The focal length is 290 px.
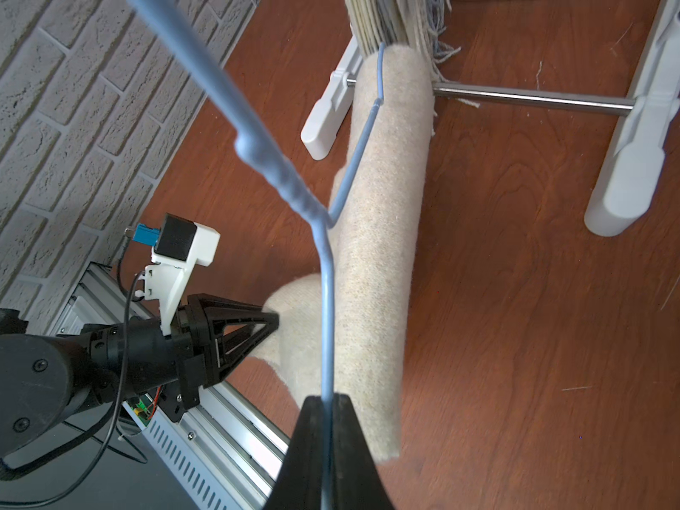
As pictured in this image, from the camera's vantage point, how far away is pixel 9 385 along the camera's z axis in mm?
162

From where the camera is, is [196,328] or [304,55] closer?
[196,328]

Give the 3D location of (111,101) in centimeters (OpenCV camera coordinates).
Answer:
(-45.2, -28.4, 54.4)

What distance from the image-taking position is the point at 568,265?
30.9 centimetres

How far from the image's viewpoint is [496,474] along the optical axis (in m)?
0.282

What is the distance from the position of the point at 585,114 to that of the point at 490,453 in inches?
14.58

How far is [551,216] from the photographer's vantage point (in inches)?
12.93

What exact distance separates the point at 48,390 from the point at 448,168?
0.433 metres

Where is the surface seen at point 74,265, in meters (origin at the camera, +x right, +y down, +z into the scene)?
(-0.562, 0.021, 0.583)

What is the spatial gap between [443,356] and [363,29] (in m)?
0.339

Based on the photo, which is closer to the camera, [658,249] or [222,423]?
[658,249]

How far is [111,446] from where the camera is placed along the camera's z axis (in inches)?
17.38

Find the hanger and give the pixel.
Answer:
(327, 309)

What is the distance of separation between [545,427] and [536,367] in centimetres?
5.0

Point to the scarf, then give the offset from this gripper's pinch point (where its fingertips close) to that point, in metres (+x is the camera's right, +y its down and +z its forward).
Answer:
(377, 247), offset (0.034, -0.056, 0.152)

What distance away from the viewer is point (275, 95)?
55.6cm

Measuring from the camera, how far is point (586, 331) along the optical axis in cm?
29.0

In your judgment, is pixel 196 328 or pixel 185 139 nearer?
pixel 196 328

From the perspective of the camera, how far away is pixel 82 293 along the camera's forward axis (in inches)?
23.12
